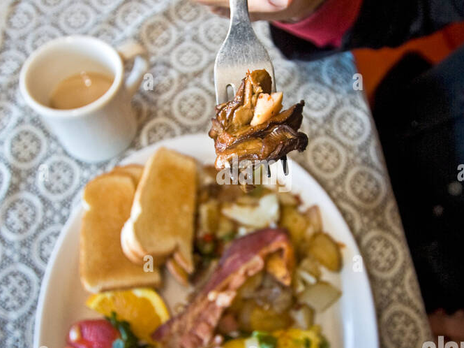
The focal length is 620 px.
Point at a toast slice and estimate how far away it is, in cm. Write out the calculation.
Location: (163, 210)
Endpoints: (155, 263), (173, 151)
Apparent size = √((173 − 155)² + (263 − 151)²) = 113 px
True size ≈ 8.0 cm
Distance = focal length × true size / apparent size = 620 × 8.0 / 113 = 43.9 cm
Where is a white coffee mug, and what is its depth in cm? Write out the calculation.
Location: (101, 113)
Endpoints: (54, 39), (120, 151)
Apparent size = √((120 − 54)² + (151 − 39)²) = 130 px
True size ≈ 9.4 cm
Distance = focal length × true size / apparent size = 620 × 9.4 / 130 = 44.8 cm
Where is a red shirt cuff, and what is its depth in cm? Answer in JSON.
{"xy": [335, 6], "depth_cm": 46.3}
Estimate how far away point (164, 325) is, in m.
0.428
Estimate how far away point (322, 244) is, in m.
0.438
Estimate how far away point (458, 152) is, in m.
0.532
